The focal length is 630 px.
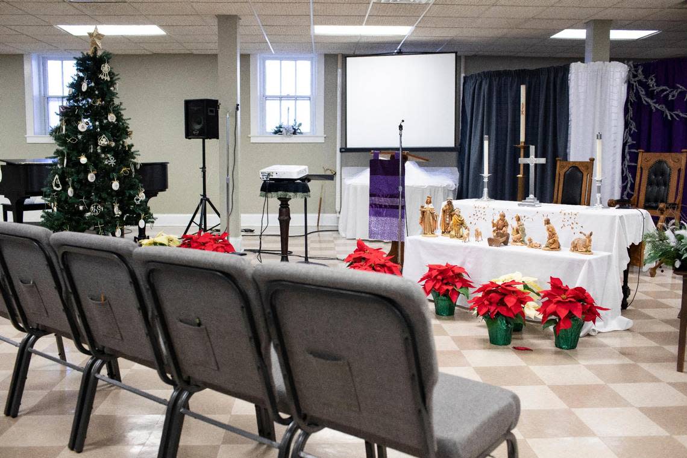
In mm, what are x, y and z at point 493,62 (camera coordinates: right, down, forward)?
(2341, -2584, 9773)

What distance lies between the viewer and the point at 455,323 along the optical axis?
4395 millimetres

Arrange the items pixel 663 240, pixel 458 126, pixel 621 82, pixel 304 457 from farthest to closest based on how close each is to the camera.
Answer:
pixel 458 126 → pixel 621 82 → pixel 663 240 → pixel 304 457

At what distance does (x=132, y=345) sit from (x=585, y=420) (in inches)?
76.0

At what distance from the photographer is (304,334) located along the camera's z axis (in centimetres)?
156

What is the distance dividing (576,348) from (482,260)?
947 millimetres

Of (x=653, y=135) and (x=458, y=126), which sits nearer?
(x=653, y=135)

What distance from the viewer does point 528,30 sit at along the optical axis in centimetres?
780

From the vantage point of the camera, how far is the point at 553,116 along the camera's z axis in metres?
8.34

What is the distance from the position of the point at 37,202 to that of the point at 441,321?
5.60 m

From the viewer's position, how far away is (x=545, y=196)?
27.6 feet

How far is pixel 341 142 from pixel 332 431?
23.7ft

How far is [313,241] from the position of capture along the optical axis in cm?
841

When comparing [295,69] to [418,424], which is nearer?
[418,424]

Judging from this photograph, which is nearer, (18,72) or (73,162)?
(73,162)

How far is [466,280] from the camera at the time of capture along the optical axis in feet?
14.6

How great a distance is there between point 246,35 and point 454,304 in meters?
5.09

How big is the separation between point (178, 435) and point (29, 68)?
9301 millimetres

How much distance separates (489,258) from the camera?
4.46 metres

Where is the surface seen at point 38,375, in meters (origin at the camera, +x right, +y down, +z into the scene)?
(-1.58, 0.76, 3.25)

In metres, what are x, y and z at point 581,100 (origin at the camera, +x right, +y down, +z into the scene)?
(2.73, -1.48, 7.22)

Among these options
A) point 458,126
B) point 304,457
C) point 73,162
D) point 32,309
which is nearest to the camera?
point 304,457

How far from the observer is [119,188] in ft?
19.0
